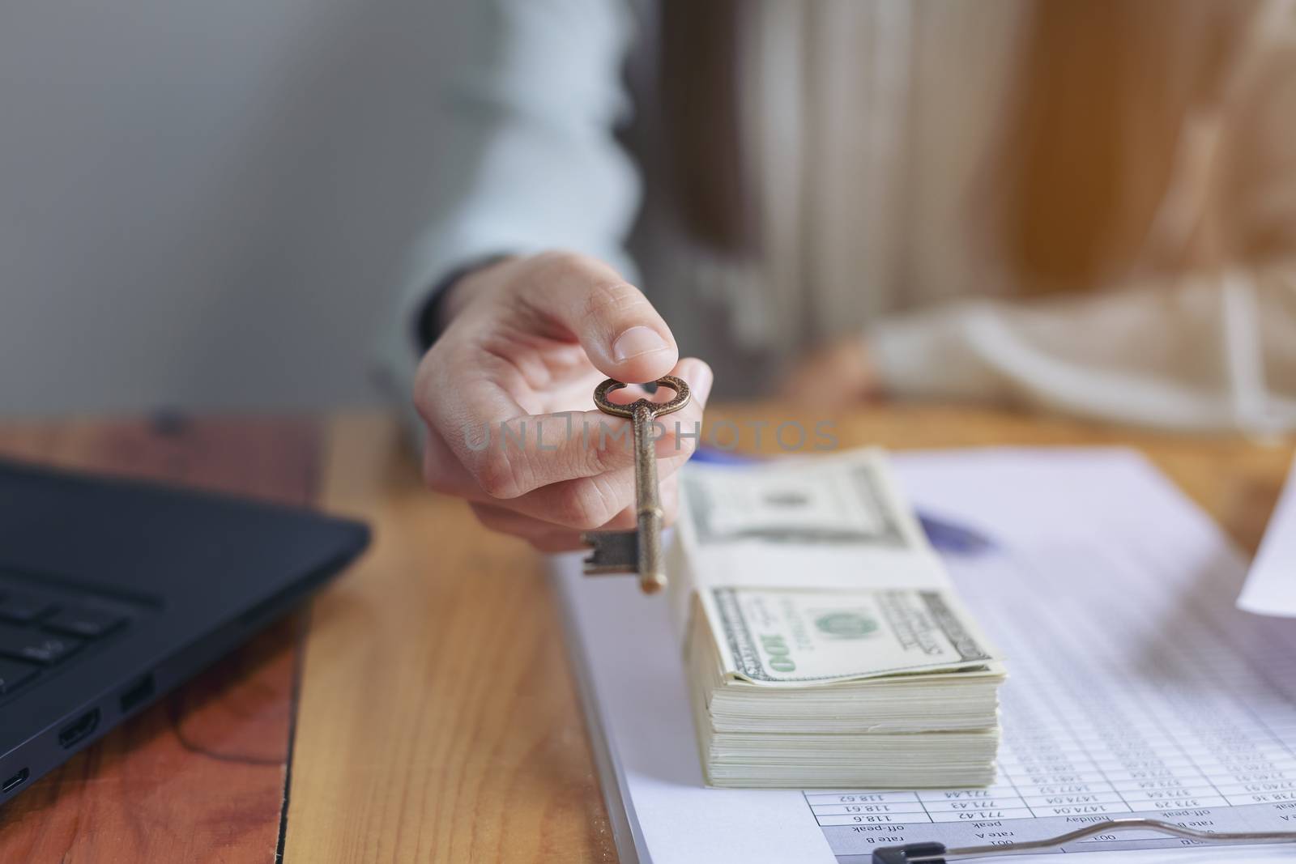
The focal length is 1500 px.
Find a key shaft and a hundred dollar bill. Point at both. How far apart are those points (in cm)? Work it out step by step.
Key shaft: pixel (645, 490), depth ≈ 33.7 cm
Hundred dollar bill: pixel (841, 634), depth ≈ 36.5 cm
Offset across the image ≈ 6.0 cm
Depth offset = 36.5 − 33.7 = 2.8 cm
Distance = √(offset across the image² + depth offset²) = √(6.0² + 2.8²) = 6.6 cm
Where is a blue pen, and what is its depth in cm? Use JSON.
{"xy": [930, 522], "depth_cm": 46.9}
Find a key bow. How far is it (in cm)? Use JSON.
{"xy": [641, 402], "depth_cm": 35.1}
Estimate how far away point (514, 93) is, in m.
0.60
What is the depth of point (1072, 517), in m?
0.50
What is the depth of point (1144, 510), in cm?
50.6
